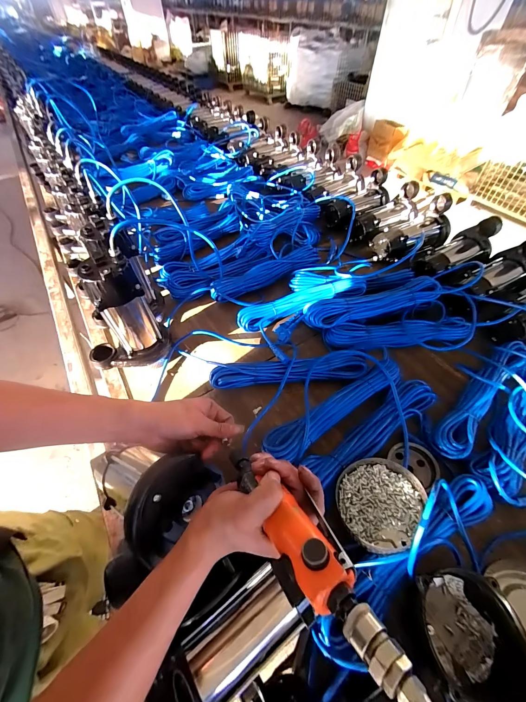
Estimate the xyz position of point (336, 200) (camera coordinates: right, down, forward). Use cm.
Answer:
(27.3, -56.0, 104.5)

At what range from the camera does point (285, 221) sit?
3.114ft

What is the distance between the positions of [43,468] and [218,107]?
2.318m

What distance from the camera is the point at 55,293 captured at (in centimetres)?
86.6

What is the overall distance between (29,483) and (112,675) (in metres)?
1.569

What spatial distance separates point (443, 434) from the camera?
534mm

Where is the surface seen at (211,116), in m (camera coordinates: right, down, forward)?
(-0.336, -1.521, 1.817)

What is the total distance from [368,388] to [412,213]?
2.437 ft

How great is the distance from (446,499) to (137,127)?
2319 mm

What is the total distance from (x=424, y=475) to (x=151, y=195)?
54.87 inches

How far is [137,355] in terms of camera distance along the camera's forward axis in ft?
2.071

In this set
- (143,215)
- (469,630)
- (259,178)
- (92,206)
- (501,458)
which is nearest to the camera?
(469,630)

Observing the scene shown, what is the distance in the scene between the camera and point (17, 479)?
136.8 centimetres

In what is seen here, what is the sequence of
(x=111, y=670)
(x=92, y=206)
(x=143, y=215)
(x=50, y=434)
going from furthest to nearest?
(x=143, y=215) > (x=92, y=206) > (x=50, y=434) > (x=111, y=670)

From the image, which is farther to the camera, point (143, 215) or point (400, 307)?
point (143, 215)

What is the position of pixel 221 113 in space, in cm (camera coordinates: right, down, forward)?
(-26.8, -151.7, 179.0)

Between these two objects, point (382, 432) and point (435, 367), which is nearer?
point (382, 432)

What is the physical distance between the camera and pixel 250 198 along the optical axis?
1.150 m

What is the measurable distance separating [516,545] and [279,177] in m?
1.366

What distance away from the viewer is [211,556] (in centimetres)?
26.0

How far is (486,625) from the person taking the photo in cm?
38.7

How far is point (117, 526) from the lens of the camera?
482 mm

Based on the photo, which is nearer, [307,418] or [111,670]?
[111,670]
